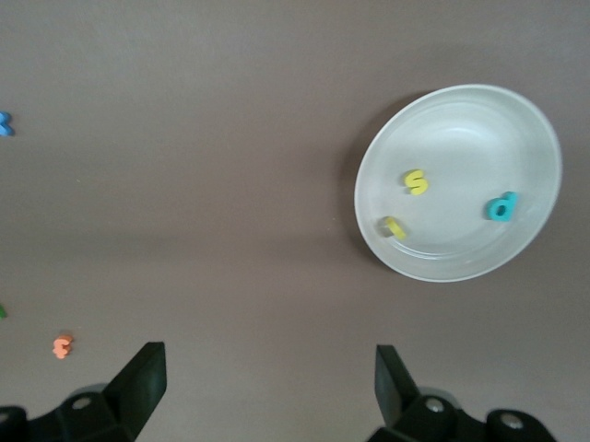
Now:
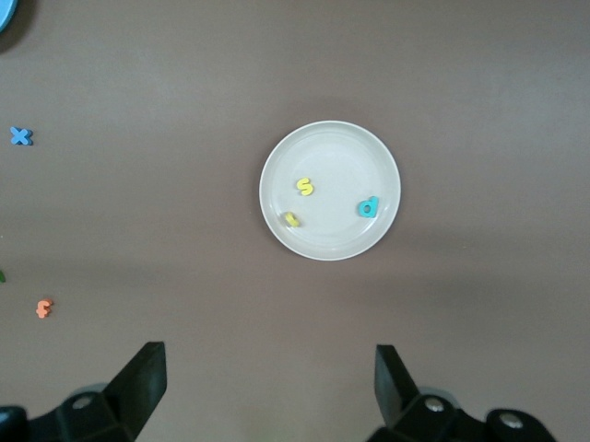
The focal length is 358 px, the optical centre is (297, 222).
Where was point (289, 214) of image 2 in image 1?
[391, 219]
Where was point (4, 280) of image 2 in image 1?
[5, 315]
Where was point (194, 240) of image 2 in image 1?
[255, 258]
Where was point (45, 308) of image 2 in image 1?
[64, 346]
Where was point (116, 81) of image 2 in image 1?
[129, 30]
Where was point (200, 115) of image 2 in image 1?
[262, 80]
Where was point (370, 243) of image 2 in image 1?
[502, 257]
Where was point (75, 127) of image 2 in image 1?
[73, 106]
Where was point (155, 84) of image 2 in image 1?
[190, 33]
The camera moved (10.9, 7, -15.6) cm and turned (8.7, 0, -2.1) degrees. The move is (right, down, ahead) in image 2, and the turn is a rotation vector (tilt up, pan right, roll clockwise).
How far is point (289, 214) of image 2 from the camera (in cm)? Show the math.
Same point in image 1: (391, 219)
Lens distortion: small
Corrected for the turn = (391, 219) rotated by (-8.7, 0, 2.1) degrees = (391, 277)
Disparity in x = 391 - 289 = 102 px
Pixels from centre = 391 - 297 = 94 px
Depth = (focal length * move right - pixels from centre * move ahead) / disparity = (358 * 10.9 - 94 * (-15.6)) / 102 = (3902.2 - (-1466.4)) / 102 = 5368.6 / 102 = 52.6 cm
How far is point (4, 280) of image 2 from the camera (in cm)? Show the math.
Same point in image 1: (5, 315)
Lens distortion: small
Corrected for the turn = (5, 315) rotated by (-8.7, 0, 2.1) degrees = (-14, 364)
Disparity in y = 364 - 280 = 84 px
Pixels from centre = 364 - 222 = 142 px
Depth = (focal length * move down - pixels from centre * move ahead) / disparity = (358 * 7 - 142 * (-15.6)) / 84 = (2506 - (-2215.2)) / 84 = 4721.2 / 84 = 56.2 cm
